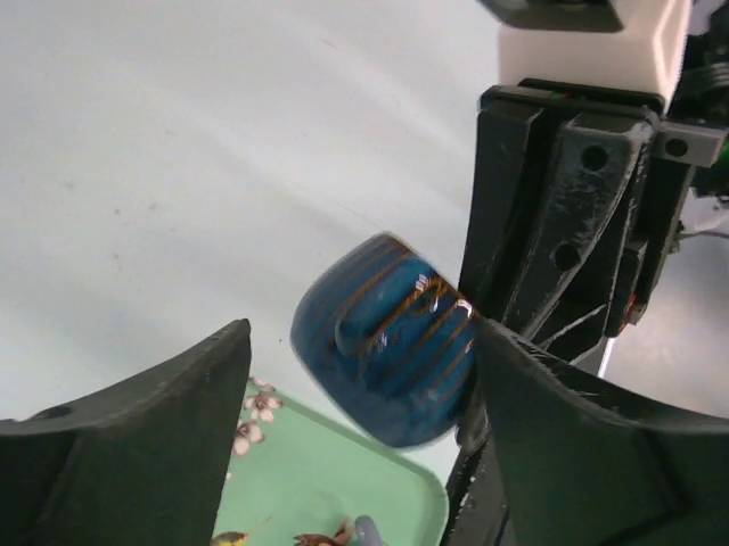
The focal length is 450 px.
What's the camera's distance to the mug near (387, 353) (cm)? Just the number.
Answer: 14.8
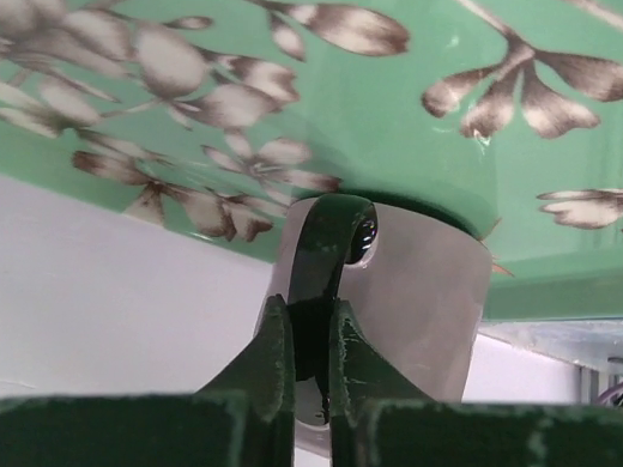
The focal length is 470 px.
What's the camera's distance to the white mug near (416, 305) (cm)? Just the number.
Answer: 15.6
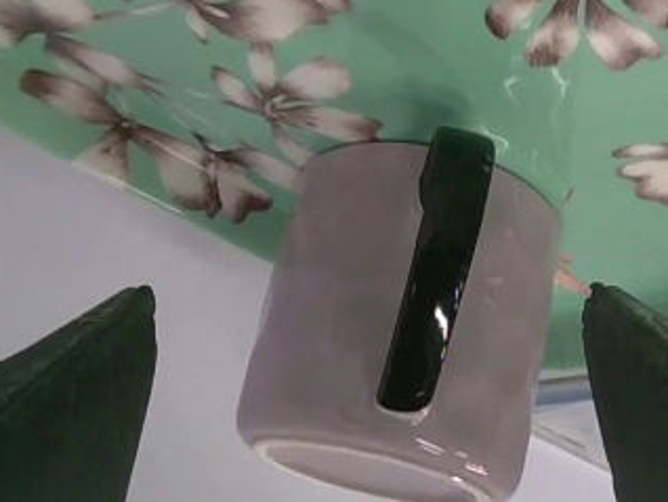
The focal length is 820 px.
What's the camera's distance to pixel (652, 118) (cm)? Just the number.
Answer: 20.0
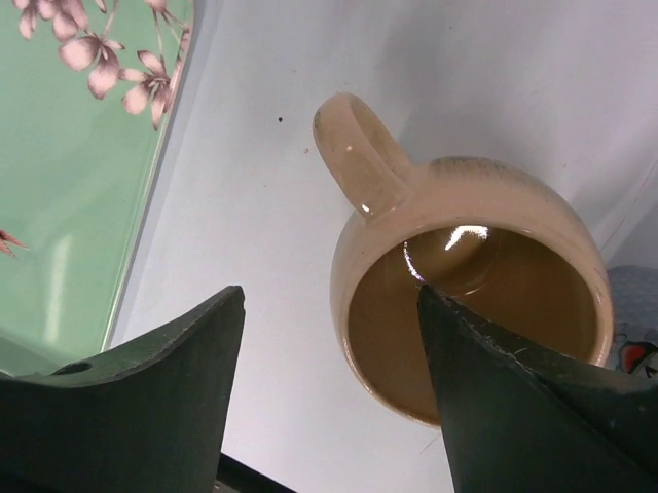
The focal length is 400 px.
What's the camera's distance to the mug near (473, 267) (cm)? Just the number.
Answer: 20.4
